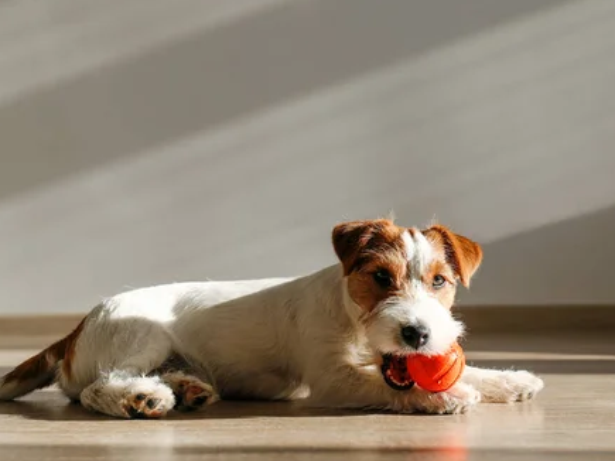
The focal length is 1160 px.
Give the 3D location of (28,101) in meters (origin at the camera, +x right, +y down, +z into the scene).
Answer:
(-1.24, -0.58, 5.18)

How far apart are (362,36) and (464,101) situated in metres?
0.52

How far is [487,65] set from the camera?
16.5ft

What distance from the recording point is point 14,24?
517 centimetres

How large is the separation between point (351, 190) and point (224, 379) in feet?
7.19

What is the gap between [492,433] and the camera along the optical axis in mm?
2324

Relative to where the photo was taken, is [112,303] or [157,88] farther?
[157,88]

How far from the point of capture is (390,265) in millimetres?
2581

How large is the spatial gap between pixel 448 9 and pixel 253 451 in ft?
10.7

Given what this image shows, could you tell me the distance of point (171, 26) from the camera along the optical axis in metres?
5.12

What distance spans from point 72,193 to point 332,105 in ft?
3.97

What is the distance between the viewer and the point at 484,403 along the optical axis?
2811 mm

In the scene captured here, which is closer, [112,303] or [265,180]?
[112,303]

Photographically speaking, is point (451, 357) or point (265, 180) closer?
point (451, 357)

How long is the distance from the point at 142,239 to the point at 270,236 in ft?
1.86

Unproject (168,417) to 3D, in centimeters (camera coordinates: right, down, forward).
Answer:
(-32, 43, 265)

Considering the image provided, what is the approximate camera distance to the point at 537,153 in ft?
16.4

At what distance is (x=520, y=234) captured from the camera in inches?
196

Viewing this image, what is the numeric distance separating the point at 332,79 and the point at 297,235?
0.69m

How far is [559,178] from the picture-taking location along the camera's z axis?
4974mm

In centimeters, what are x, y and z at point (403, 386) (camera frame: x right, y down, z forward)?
(22, 36, 266)
